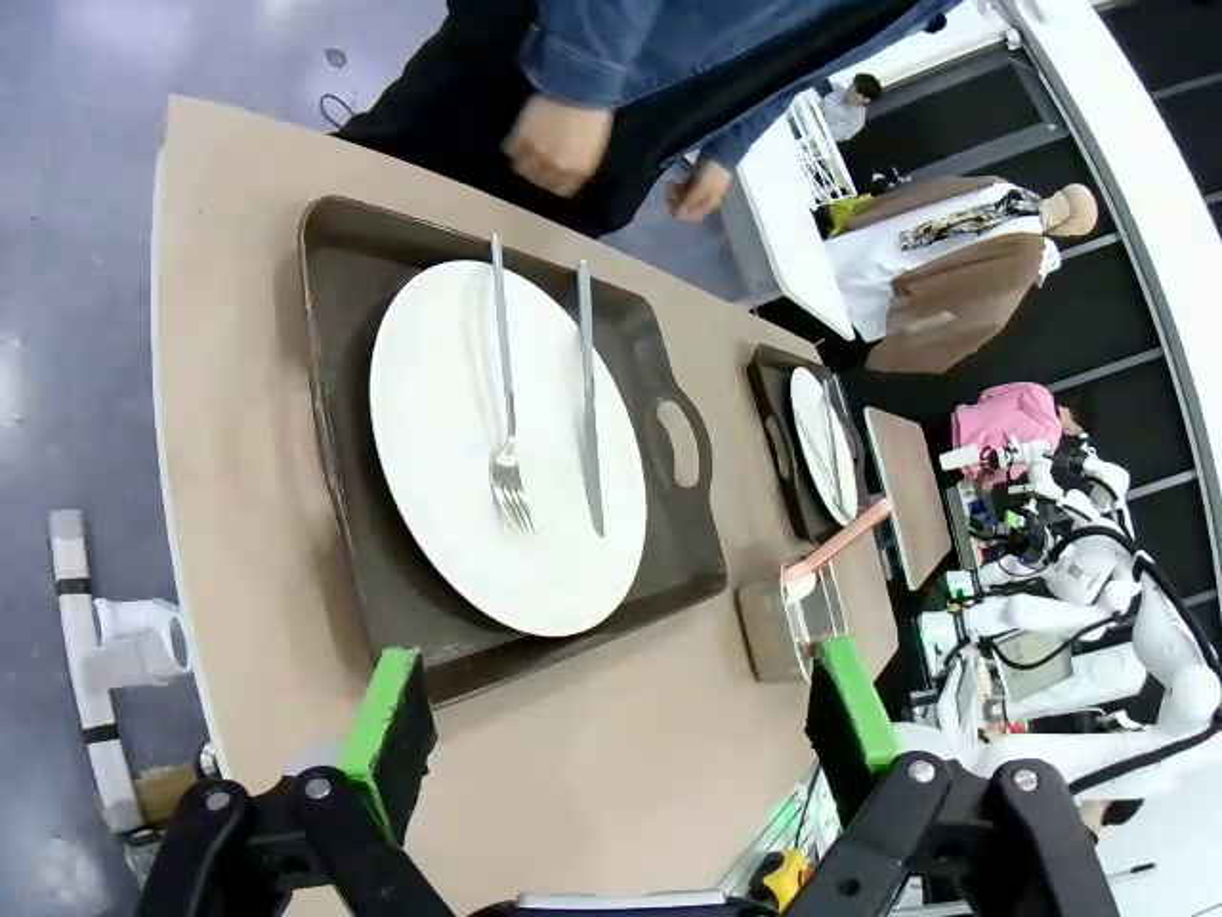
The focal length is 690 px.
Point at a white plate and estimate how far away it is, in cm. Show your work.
Position in the image: (554, 581)
Opposite edges: (420, 273), (595, 623)
Size in the image = √((595 − 420)² + (623 − 273)²) = 391 px
True size ≈ 25.1 cm
Distance = focal length × true size / size in the image = 690 × 25.1 / 391 = 44.3 cm
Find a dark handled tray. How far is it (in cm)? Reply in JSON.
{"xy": [363, 249], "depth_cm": 39.7}
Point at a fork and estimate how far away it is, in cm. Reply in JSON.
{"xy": [506, 478], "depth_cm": 43.4}
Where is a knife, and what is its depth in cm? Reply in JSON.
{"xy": [583, 276], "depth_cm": 54.0}
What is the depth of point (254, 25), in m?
1.378
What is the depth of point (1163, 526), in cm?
338.2
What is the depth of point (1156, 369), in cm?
331.6
